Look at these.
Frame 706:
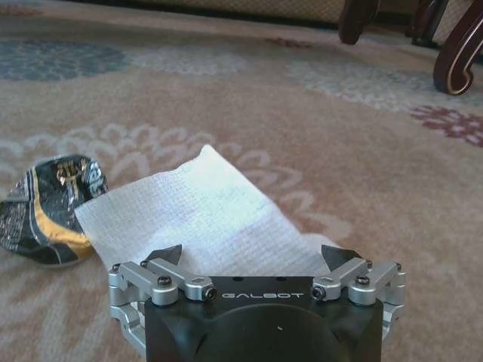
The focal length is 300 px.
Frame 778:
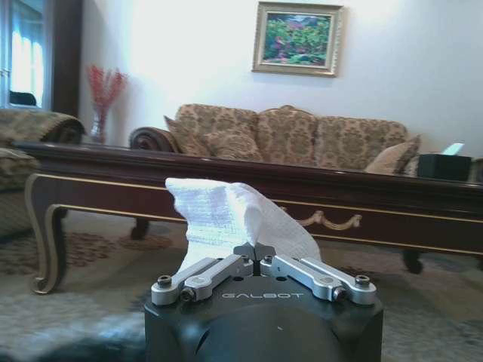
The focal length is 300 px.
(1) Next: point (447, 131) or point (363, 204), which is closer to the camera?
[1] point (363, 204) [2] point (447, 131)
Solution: 1
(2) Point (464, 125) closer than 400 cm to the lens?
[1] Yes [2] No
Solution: 1
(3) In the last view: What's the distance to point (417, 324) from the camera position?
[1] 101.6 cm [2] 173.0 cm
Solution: 1
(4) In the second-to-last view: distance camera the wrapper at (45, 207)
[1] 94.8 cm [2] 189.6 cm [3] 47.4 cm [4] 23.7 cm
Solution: 4
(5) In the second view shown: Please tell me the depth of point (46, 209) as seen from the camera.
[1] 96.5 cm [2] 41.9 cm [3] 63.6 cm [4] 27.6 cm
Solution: 1
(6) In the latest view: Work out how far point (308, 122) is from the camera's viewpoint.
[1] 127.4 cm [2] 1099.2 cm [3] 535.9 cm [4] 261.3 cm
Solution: 4
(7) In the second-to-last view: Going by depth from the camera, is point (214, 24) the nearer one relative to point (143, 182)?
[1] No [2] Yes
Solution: 1
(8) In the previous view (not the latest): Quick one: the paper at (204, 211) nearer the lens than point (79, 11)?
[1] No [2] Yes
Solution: 2
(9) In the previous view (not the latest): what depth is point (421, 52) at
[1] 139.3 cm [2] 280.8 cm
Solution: 1
